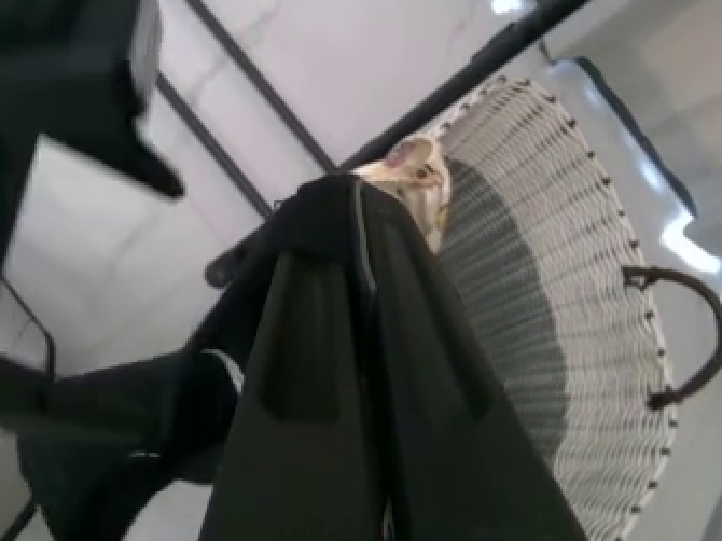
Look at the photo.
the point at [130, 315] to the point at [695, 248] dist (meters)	1.19
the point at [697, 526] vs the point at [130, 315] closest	point at [130, 315]
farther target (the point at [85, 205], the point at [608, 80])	point at [608, 80]
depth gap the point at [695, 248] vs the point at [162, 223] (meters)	0.55
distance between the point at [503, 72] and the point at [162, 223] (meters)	0.78
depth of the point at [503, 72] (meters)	1.41
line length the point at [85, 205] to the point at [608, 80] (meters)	1.11
